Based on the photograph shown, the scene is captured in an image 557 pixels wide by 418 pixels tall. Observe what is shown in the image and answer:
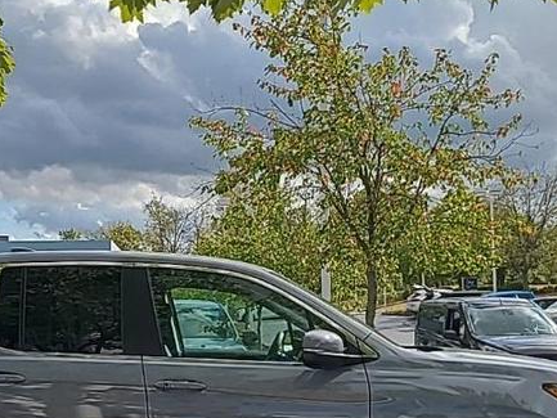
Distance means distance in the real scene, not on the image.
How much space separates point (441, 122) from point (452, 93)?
0.54 meters

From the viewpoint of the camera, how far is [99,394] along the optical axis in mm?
4879

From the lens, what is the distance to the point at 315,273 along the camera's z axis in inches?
781

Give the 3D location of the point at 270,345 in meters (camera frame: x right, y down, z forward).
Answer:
(-0.04, 0.72, 5.18)

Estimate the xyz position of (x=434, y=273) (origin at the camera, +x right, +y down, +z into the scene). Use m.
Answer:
(2.86, 1.21, 18.76)

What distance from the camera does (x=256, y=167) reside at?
16.9 metres

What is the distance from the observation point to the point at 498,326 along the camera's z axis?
53.8ft

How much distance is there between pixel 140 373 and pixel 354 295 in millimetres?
18923

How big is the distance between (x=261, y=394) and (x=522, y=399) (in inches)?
51.9

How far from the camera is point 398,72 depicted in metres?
17.3

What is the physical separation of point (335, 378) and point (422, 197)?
12331 millimetres

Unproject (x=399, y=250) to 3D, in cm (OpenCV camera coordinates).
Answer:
(206, 72, 1736)

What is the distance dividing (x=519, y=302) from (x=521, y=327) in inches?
39.6

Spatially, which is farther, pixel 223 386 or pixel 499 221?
pixel 499 221

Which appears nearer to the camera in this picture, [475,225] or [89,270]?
[89,270]

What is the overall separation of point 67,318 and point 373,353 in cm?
161

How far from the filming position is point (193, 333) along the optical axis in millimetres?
5201

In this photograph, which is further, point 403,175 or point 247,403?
point 403,175

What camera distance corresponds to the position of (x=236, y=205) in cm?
1749

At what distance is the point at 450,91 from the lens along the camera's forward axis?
698 inches

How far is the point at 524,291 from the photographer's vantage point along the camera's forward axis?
194 feet
